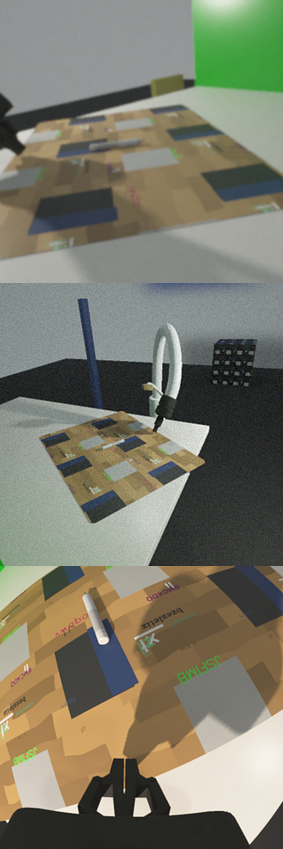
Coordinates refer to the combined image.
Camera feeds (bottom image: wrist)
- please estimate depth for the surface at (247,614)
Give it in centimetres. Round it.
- 18 centimetres
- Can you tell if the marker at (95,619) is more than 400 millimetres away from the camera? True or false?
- false
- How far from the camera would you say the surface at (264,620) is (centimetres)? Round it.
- 18 centimetres
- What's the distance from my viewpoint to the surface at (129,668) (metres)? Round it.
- 0.20 metres
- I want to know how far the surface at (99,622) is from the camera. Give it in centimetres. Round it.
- 21 centimetres
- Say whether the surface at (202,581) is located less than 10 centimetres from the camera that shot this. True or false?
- false
